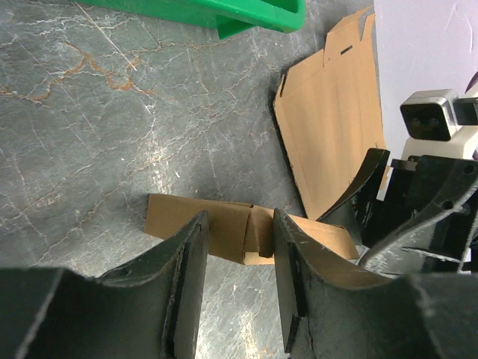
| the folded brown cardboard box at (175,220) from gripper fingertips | 42 mm |
